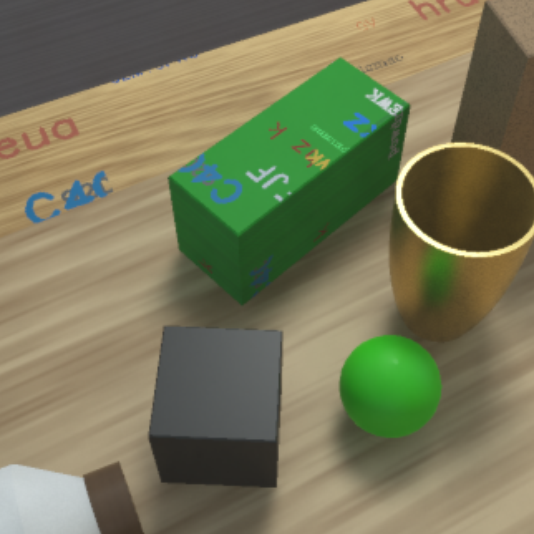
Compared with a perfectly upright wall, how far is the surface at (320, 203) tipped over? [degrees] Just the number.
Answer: 0
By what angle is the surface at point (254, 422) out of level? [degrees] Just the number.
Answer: 0
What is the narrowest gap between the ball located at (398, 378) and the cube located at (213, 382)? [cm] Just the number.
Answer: 2.3
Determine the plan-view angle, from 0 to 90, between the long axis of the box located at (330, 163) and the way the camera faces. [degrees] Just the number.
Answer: 47
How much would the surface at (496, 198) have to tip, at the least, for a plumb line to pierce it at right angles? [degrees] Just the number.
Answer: 88
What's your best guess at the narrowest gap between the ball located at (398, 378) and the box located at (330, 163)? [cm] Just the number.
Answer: 5.7
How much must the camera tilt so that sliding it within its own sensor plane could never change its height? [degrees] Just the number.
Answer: 34
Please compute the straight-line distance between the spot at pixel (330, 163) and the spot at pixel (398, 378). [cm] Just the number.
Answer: 9.7
